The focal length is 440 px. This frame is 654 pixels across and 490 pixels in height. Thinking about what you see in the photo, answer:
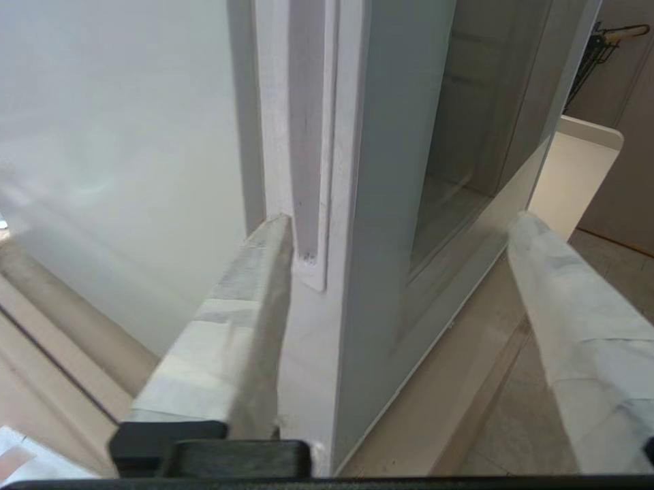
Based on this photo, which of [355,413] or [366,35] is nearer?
[366,35]

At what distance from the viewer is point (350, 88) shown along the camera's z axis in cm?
13.5

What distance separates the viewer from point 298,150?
0.148m

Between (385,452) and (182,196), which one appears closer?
(182,196)

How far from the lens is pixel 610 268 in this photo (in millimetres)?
1898

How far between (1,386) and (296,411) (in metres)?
0.241

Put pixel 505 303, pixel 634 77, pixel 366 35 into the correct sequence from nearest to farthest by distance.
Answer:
pixel 366 35 < pixel 505 303 < pixel 634 77

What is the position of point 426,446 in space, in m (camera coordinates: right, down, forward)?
(0.072, 0.145, 0.313)

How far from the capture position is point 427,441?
317 millimetres

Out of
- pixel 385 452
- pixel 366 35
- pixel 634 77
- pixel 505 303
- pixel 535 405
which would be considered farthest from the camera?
pixel 634 77

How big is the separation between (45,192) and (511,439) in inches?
53.90

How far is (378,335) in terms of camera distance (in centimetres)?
23.0

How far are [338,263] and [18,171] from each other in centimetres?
28.2

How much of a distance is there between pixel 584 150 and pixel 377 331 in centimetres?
72.8

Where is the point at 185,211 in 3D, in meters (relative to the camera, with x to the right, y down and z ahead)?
(-0.065, -0.015, 0.212)

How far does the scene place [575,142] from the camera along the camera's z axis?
0.789 m

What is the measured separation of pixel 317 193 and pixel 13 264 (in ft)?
1.371

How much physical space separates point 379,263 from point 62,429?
26.0 cm

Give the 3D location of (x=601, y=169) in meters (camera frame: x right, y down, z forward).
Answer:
(0.453, -0.125, 0.693)

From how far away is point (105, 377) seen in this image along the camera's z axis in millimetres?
340

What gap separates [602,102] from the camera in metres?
1.773

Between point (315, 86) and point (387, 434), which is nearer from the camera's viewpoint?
point (315, 86)

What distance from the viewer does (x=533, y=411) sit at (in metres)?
1.354
